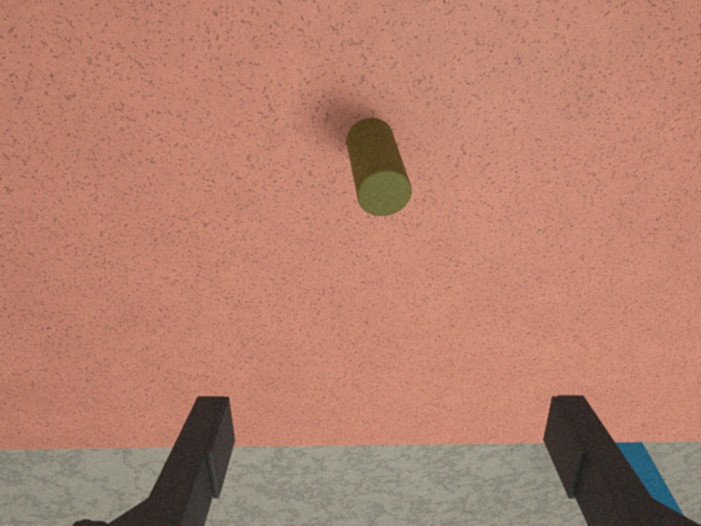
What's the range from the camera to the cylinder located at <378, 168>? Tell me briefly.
Roughly 14.3in from the viewpoint.
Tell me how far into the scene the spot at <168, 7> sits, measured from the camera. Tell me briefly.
About 13.8in.
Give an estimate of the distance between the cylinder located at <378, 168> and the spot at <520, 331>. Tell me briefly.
Looks like 13.9in.
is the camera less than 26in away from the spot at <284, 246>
yes
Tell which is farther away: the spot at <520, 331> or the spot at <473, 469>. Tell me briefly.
The spot at <473, 469> is the more distant one.
